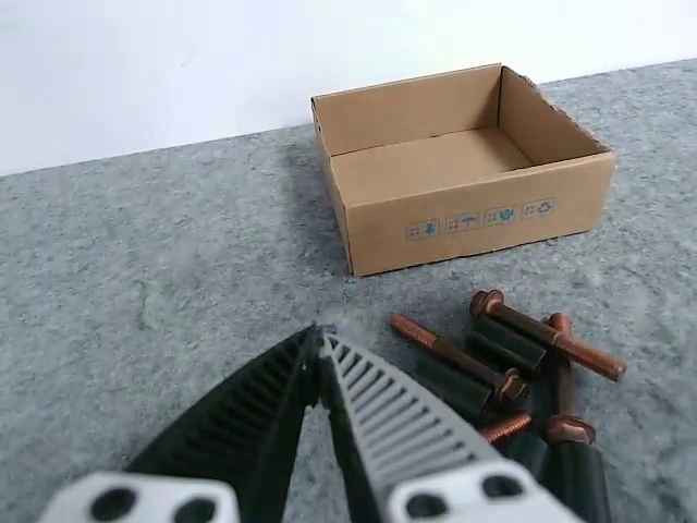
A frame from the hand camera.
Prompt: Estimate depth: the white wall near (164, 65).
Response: approximately 40.2cm

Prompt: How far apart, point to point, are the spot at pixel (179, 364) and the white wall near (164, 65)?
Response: approximately 26.5cm

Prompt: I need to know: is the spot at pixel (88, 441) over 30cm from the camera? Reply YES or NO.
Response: NO

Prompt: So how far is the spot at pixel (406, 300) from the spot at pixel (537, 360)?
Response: approximately 7.8cm

